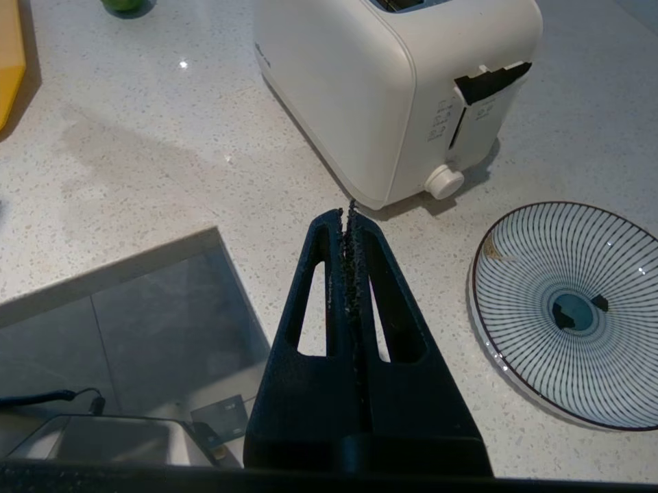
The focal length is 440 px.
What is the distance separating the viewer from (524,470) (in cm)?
31.9

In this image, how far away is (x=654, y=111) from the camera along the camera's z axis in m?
0.520

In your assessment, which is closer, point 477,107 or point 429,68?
point 429,68

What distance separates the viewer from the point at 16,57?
41.8 centimetres

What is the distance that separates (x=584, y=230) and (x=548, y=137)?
0.130m

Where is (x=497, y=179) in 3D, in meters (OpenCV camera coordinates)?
(0.165, -0.066, 0.446)

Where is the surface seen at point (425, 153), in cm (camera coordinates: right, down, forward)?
(7.1, -7.0, 33.7)

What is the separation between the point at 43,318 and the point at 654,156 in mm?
618

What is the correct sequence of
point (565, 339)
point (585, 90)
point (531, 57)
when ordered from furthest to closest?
1. point (585, 90)
2. point (565, 339)
3. point (531, 57)

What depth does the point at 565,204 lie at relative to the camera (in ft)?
1.311

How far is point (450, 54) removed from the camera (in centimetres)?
27.8

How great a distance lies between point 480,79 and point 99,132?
351 mm

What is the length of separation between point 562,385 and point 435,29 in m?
0.275

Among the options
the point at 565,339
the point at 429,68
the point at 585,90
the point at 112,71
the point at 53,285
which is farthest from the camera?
the point at 585,90

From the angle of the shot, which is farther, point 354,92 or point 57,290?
point 57,290

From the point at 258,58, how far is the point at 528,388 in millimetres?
381

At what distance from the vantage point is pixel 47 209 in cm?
37.4

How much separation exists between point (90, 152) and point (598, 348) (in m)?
0.483

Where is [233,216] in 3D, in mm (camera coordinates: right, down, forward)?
(-87, -27, 392)

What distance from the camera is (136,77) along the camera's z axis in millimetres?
461

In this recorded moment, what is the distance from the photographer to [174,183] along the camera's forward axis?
40.2cm

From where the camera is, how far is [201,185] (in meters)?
0.404

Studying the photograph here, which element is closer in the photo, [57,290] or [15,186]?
[57,290]
